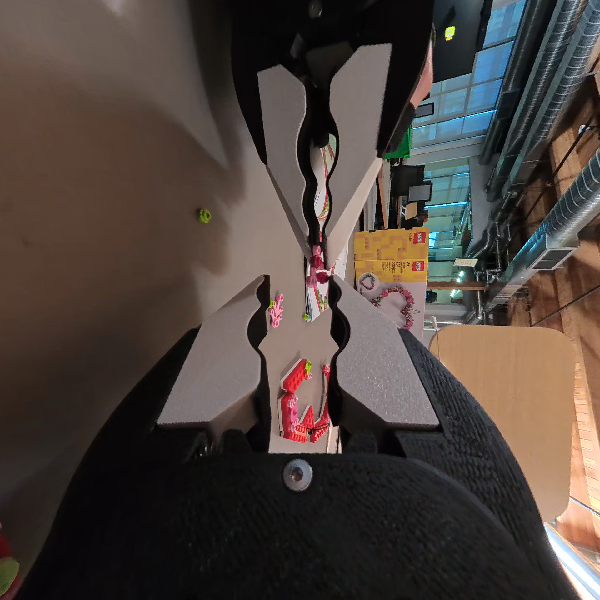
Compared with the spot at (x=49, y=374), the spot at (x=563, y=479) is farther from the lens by three hundred fifty-two millimetres.
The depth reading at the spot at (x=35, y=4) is eighty-one millimetres.
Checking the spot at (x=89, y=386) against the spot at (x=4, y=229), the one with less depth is the spot at (x=4, y=229).
